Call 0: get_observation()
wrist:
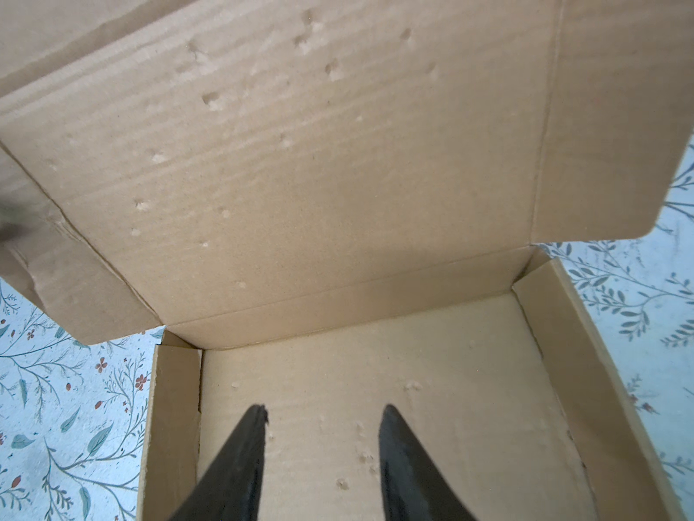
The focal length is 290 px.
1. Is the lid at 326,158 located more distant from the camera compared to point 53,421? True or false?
false
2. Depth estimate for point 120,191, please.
About 0.14 m from the camera.
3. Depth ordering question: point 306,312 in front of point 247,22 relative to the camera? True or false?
false
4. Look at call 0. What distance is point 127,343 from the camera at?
Point 127,343 sits about 0.29 m away.
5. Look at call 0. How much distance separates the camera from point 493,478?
Looks like 0.20 m.
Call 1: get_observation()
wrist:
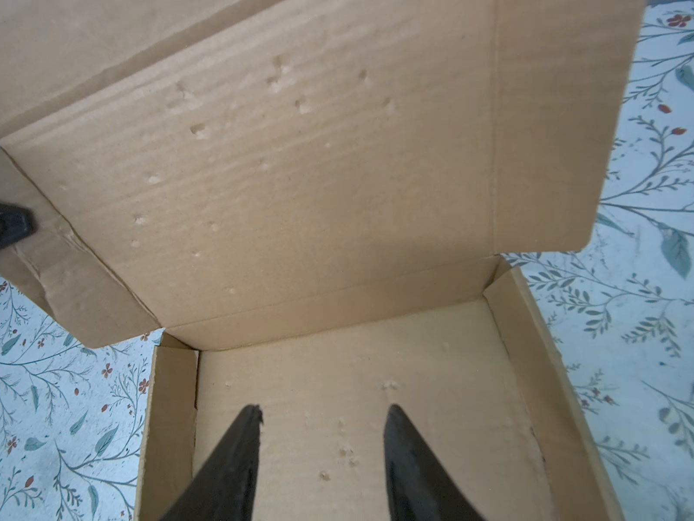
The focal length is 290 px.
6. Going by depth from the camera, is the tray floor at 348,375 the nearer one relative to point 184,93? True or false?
false
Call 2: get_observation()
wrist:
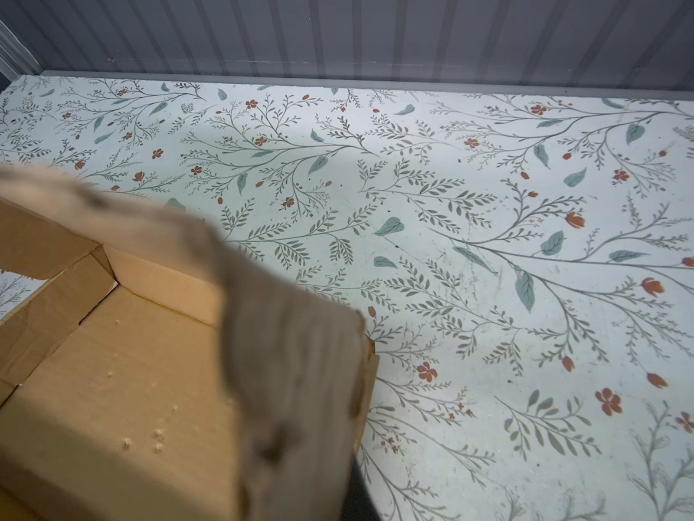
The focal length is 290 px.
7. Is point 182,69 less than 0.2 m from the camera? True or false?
false
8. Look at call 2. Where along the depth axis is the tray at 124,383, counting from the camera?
That's 0.23 m.
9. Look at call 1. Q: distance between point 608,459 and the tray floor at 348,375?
About 0.17 m, straight-line.
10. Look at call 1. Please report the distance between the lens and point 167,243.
Its depth is about 0.18 m.
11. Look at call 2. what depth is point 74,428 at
0.21 m, roughly.
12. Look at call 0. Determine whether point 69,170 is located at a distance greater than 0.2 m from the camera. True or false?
false
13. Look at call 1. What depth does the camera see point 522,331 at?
Maybe 0.19 m.
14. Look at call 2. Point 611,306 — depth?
0.26 m from the camera.
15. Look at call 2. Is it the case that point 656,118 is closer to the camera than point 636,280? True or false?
false
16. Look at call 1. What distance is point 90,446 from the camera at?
I'd estimate 0.28 m.
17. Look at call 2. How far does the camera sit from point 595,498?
About 0.21 m.
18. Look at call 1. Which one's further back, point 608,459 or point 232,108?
Point 608,459 is more distant.
